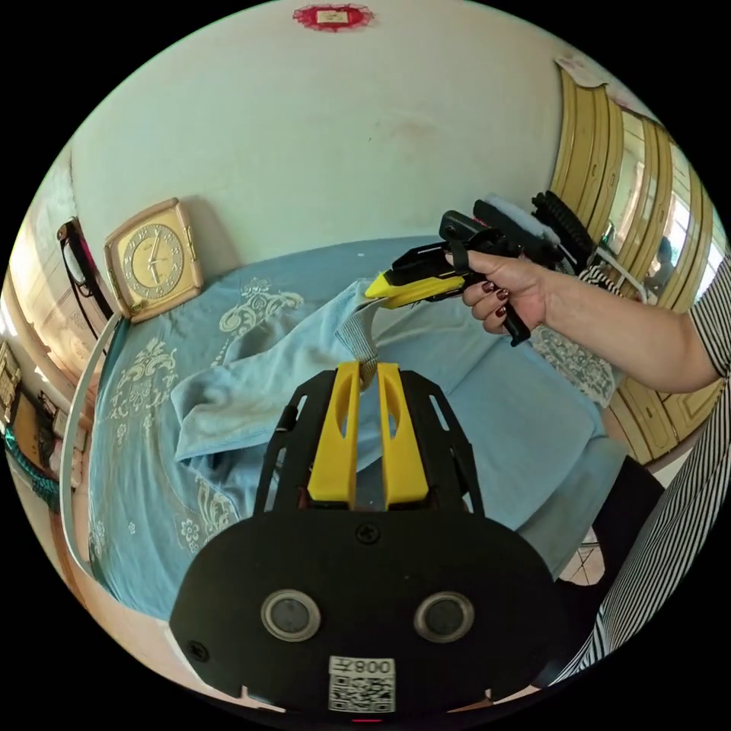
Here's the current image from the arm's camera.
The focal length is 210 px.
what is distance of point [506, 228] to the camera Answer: 75.4 cm, roughly.
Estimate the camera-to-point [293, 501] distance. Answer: Roughly 5.8 cm.
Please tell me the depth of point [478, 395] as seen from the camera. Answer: Somewhere near 40.7 cm.
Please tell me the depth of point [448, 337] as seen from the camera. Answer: Its depth is about 50.4 cm.
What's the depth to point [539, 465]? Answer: It's 31.7 cm away.
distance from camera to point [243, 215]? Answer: The camera is 62.0 cm from point [243, 215].
